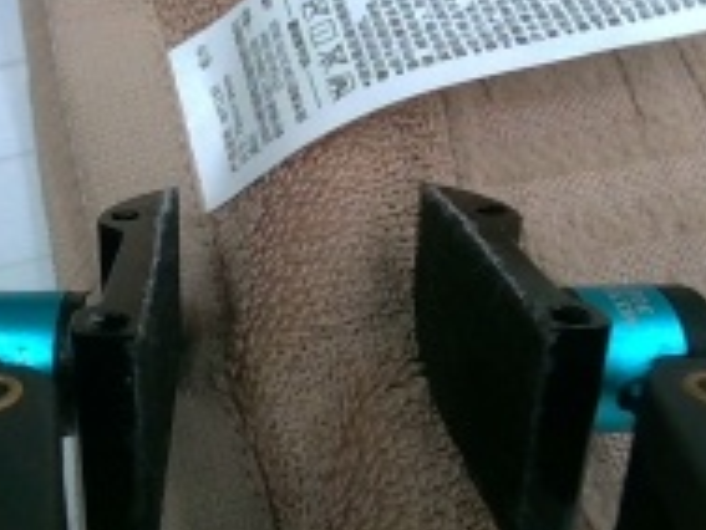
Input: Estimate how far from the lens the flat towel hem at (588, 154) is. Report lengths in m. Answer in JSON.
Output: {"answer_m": 0.157}
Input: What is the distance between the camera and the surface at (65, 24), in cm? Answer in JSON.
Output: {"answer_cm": 16.0}
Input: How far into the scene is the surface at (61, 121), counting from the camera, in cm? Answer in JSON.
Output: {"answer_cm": 14.6}
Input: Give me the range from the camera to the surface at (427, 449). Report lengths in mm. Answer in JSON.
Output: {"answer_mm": 113}
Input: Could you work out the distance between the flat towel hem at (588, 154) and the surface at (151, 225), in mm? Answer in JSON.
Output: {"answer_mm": 92}
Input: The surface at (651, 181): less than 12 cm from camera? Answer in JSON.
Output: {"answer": false}
